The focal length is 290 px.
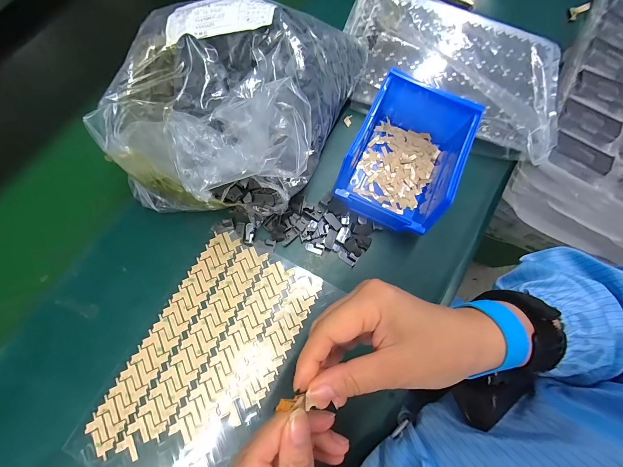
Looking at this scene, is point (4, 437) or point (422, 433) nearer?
point (422, 433)

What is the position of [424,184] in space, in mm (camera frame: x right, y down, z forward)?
(133, -58, 338)

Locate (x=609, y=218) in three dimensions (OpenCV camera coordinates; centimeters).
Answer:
(38.2, -1.9, 36.6)

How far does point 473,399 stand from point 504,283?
10.3 centimetres

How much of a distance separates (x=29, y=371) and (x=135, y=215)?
177 millimetres

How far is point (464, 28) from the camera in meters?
0.384

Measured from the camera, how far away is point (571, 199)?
0.369 meters

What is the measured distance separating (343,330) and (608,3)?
0.639m

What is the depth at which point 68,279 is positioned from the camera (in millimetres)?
296

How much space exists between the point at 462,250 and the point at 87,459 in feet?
1.386

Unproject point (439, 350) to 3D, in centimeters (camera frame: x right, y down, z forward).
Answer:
(7.2, 6.6, 16.0)

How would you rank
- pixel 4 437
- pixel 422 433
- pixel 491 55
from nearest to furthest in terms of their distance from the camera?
pixel 422 433 → pixel 4 437 → pixel 491 55

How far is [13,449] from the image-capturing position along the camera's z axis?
0.855 ft

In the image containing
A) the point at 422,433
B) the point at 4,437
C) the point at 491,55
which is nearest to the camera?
the point at 422,433

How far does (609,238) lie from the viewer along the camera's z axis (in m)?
0.384

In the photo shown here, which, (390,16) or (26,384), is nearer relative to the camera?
(26,384)

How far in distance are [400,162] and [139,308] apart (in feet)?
1.089

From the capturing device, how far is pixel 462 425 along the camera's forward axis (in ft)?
0.717

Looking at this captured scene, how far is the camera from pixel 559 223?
0.405 m

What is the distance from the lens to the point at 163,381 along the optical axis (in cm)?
27.7

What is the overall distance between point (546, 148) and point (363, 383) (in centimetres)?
35.9

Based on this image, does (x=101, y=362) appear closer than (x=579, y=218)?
Yes

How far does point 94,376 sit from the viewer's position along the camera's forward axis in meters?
0.278
